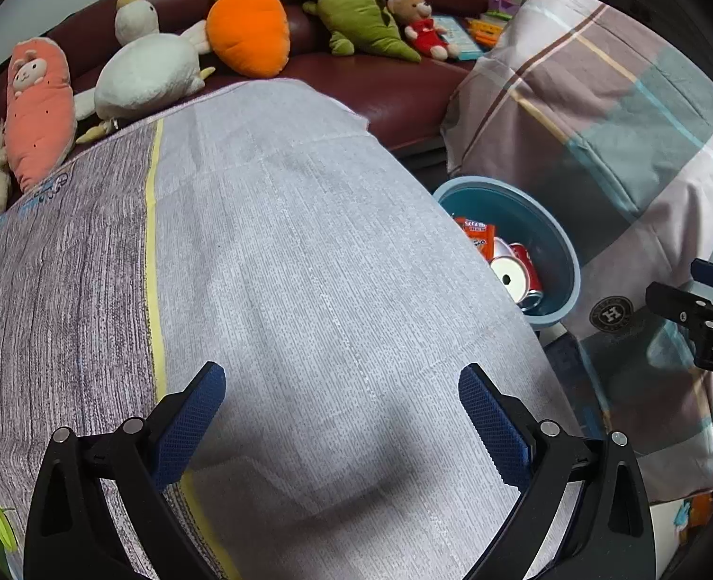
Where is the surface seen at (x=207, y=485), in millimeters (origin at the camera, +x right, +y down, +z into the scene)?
(-85, 115, 125)

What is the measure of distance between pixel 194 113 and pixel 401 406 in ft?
1.502

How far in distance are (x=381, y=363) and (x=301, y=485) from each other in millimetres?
88

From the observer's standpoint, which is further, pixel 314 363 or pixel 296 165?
pixel 296 165

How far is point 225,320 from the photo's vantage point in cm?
18.0

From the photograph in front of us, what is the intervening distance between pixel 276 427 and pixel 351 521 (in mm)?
71

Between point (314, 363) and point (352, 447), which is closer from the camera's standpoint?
point (352, 447)

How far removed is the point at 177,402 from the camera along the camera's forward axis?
0.245 ft

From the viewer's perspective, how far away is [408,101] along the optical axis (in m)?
0.543

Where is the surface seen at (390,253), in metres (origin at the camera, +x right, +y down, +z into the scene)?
(0.026, -0.028, 0.219)

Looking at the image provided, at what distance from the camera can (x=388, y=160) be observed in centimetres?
28.0

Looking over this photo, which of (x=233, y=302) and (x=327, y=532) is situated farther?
(x=233, y=302)

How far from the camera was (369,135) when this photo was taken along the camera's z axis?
1.019ft

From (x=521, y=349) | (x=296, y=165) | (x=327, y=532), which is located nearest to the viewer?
(x=327, y=532)

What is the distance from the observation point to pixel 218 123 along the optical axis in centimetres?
30.9

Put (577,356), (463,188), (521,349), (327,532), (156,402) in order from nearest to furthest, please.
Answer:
(327,532)
(156,402)
(521,349)
(463,188)
(577,356)

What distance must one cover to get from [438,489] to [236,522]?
0.119 meters

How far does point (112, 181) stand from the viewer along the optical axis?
253 millimetres

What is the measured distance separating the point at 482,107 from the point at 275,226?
421 millimetres

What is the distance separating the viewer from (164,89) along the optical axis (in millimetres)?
370

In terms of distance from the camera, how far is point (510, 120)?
0.369 metres

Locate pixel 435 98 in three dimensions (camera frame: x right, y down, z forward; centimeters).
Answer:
(19.2, -44.5, 55.7)

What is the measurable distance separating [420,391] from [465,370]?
6.6 centimetres
